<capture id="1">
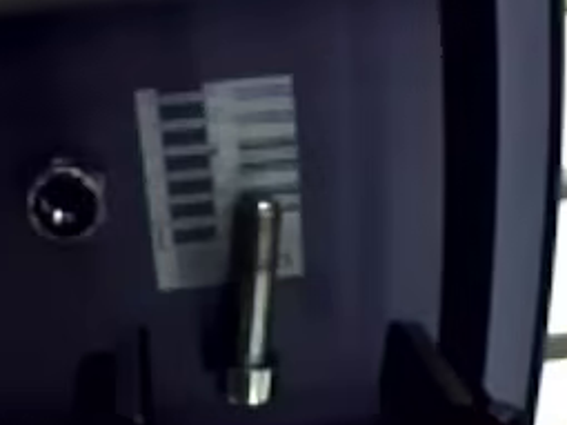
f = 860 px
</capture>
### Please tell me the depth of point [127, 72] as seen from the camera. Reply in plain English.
7.4 in, roughly.

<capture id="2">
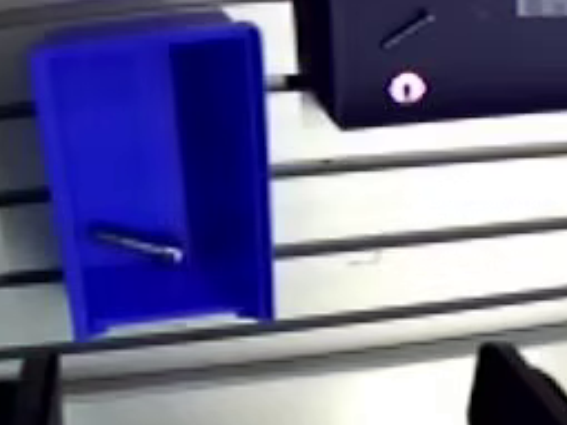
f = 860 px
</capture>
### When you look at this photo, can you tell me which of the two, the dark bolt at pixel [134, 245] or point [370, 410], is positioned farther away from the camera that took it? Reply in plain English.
My answer is point [370, 410].

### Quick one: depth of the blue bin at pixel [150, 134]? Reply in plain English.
It's roughly 17.8 in from the lens.

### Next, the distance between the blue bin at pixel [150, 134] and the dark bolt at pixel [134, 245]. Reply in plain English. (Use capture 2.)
They're about 2.5 in apart.

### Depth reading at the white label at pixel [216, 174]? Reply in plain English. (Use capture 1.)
Depth: 7.8 in.

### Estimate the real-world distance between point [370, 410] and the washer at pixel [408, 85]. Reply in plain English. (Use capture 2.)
About 8.3 in.

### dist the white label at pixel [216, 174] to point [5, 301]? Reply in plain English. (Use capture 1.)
~2.4 in

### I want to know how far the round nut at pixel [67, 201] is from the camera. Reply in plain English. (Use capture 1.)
It's 7.4 in away.

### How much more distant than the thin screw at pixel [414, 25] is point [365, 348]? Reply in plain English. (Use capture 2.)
The gap is 3.5 in.

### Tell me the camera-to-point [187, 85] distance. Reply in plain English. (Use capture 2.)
Roughly 17.5 in.

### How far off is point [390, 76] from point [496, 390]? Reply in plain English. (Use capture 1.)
Best guess: 3.2 in.

